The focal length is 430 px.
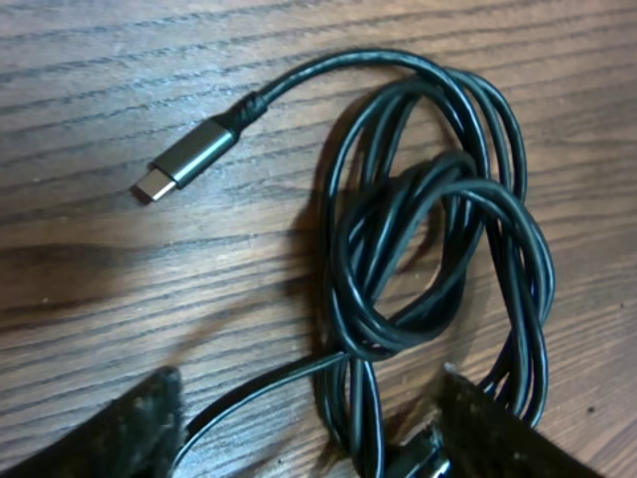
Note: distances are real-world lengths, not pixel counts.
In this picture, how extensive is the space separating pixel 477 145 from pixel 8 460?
171 millimetres

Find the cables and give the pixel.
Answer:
(449,252)

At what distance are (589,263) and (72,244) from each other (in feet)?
0.73

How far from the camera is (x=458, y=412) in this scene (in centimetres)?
8.3

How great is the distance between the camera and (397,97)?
0.478 feet

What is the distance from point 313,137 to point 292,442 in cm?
10.5

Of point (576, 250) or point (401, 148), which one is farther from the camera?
point (576, 250)

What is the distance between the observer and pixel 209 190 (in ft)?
0.42

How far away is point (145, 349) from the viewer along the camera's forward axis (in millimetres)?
124

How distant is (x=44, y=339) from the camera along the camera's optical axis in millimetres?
113

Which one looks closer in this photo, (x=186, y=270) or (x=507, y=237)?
(x=186, y=270)

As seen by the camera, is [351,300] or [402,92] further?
[402,92]

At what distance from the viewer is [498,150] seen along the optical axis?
0.17 m

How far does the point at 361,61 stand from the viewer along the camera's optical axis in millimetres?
142

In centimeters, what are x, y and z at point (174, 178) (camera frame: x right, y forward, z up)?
(-3.8, 11.5, 1.6)

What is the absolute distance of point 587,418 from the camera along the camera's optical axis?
0.748 ft

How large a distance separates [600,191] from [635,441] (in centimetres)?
15.7

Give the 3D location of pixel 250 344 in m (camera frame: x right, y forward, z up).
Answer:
(-0.022, 0.138, -0.034)
